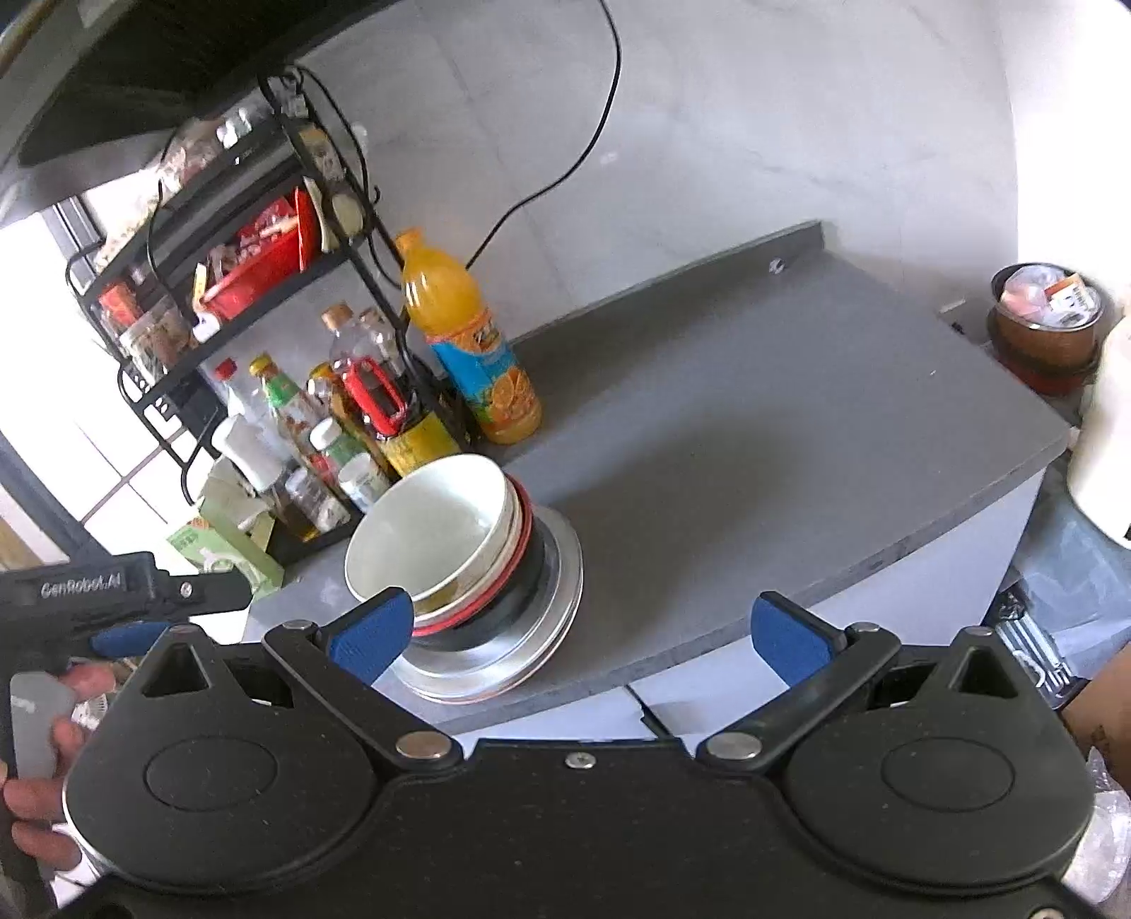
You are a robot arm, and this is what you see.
I'm curious how wide the orange juice bottle at 449,311 is. Reply in plain English. It's about 0.073 m across.
What distance is the white bowl at 430,537 from the camera at? Reply in plain English. That's 0.453 m.
